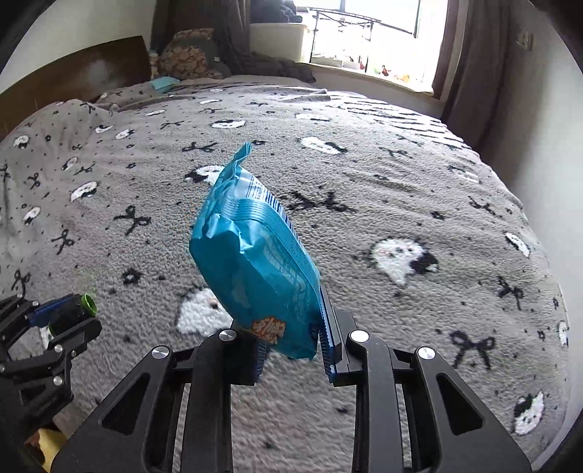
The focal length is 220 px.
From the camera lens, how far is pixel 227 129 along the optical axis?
477mm

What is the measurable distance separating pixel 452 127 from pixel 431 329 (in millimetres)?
1527

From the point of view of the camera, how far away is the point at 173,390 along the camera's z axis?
5.1cm

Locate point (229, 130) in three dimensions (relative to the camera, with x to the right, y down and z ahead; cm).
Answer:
(-14.4, -25.6, 47.1)

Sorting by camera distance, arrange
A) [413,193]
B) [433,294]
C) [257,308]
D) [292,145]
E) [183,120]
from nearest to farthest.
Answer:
[257,308] < [433,294] < [413,193] < [292,145] < [183,120]

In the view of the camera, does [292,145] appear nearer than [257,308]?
No

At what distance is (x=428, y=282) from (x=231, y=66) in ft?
5.29

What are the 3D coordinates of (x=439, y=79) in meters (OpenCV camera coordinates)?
(1.017, -1.091, 0.974)

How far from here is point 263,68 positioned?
44.56 inches

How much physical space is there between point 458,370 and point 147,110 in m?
1.13

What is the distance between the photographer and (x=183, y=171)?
0.35 meters

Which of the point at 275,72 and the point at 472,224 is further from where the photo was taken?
the point at 275,72

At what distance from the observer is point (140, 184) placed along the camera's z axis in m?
0.33

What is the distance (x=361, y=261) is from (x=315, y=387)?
144 mm

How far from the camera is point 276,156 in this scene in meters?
0.39

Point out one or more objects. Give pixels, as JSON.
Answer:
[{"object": "headboard", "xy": [79, 69]}]

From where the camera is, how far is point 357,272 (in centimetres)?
23.3

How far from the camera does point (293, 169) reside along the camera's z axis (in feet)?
1.19
